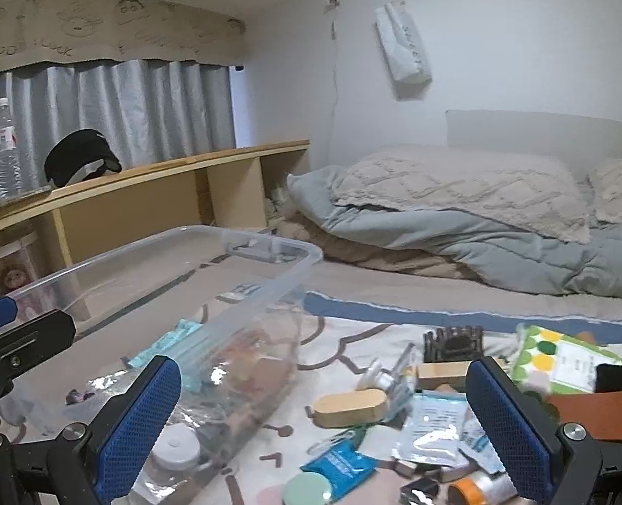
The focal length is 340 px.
Where in the image can you see an orange tube? Not visible? Then just say none.
=> (481, 493)
please estimate depth for the wooden oval brush
Not visible? Then just say none.
=> 0.370 meters or so.
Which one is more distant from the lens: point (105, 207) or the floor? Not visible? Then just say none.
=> none
Between the green round compact and point (601, 380), which is at greater depth? Not visible? Then just say none.
=> The green round compact is further away.
Does the photo show a green tissue pack?
=> Yes.
